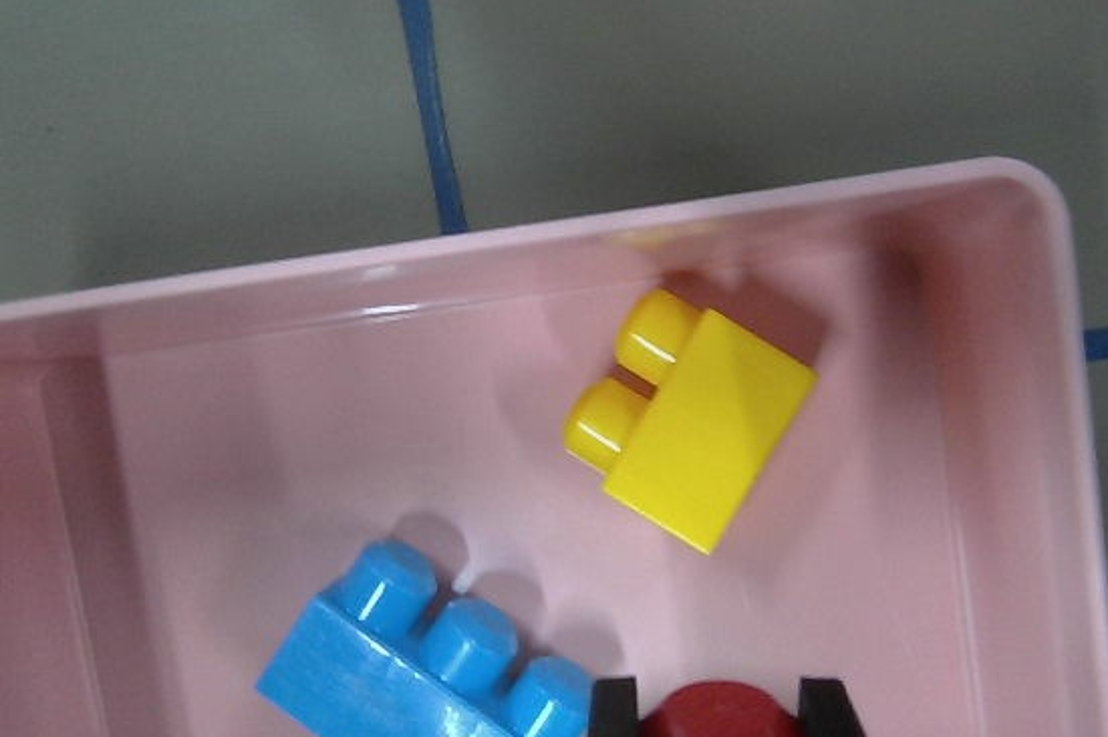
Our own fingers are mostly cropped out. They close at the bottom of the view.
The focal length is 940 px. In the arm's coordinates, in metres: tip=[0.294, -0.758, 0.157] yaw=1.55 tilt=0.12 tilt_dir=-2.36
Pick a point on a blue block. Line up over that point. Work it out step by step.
Blue block: at (405, 689)
Spot straight below the gripper: (717, 735)
Error right in the picture: about -0.097 m
Error up in the picture: about -0.033 m (measured parallel to the ground, though from here the point appears above the landing spot)
Picture right, in the arm's axes = (cos(yaw), sin(yaw)) = (cos(1.55), sin(1.55)) = (0.021, 1.000)
Picture up, in the arm's axes = (-sin(yaw), cos(yaw)) = (-1.000, 0.021)
Move = error right * picture right + error up * picture up = -0.097 * (0.021, 1.000) + (-0.033) * (-1.000, 0.021) = (0.031, -0.098) m
New position = tip + move = (0.294, -0.758) + (0.031, -0.098) = (0.325, -0.856) m
Distance to move = sqrt(0.031^2 + (-0.098)^2) = 0.103 m
Already lined up (within 0.02 m)? 0.103 >= 0.02, so no
